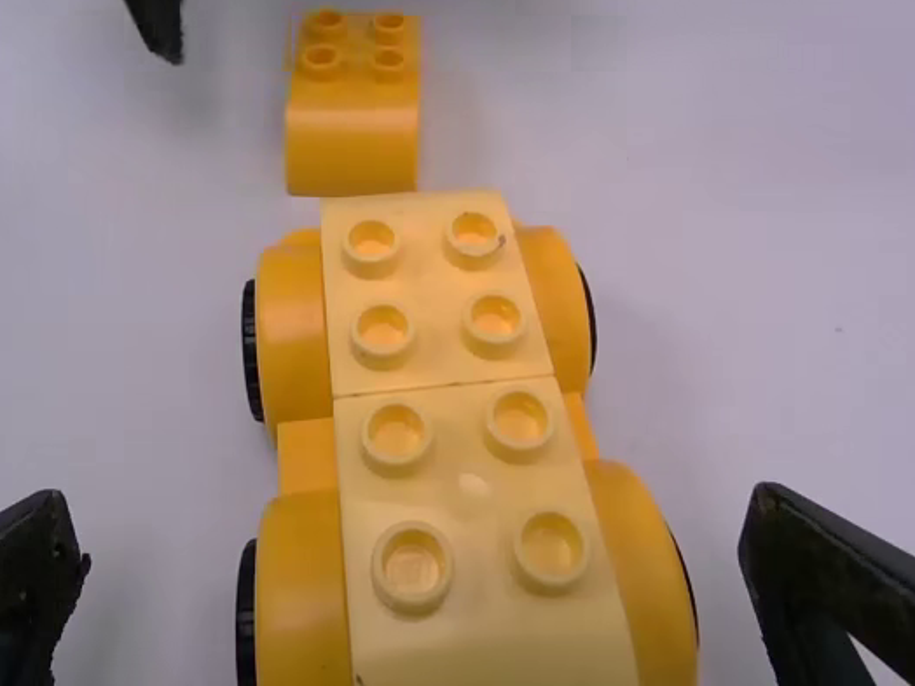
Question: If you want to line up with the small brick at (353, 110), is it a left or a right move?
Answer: That's left.

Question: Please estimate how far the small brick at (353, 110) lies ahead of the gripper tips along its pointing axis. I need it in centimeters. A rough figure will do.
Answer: Close to 9 cm.

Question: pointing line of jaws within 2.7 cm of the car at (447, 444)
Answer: yes

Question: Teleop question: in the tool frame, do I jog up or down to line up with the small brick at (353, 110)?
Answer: You'd move up.

